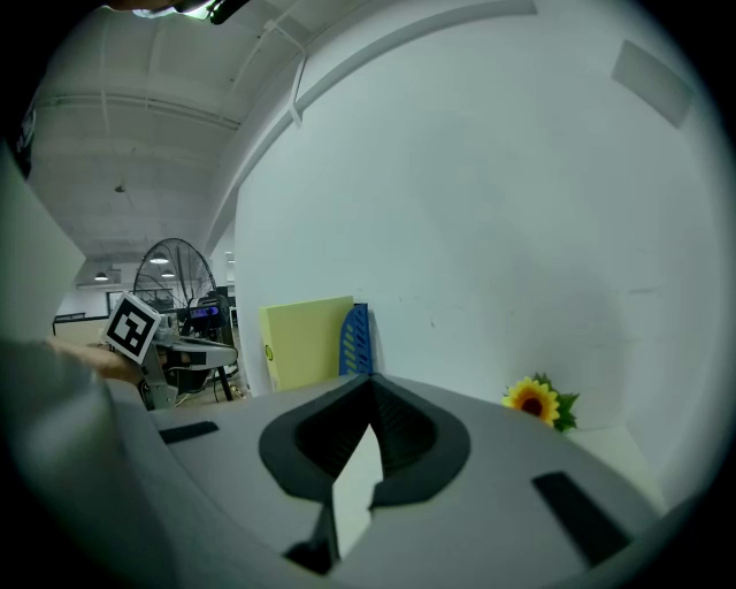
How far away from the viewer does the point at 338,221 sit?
52.2cm

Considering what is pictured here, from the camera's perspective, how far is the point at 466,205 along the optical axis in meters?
0.32

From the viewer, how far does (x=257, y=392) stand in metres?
1.15

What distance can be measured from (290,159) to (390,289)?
845 millimetres

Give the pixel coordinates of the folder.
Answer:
(305, 342)

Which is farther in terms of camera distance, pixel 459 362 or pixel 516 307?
pixel 459 362

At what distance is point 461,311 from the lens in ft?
1.11

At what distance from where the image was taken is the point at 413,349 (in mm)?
401

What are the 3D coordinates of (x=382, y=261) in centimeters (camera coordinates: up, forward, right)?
(7.6, 44.1, 3.1)

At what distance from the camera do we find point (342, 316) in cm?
39.8

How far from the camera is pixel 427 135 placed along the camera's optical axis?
0.34 m

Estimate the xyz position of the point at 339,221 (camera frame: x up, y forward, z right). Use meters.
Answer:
(0.219, 0.521, -0.096)

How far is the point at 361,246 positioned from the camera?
1.560 ft

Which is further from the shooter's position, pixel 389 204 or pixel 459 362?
pixel 389 204

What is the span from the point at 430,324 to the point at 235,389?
7.813 feet

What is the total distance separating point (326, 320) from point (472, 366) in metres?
0.33

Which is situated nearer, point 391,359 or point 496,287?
point 496,287

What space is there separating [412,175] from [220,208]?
2.27m
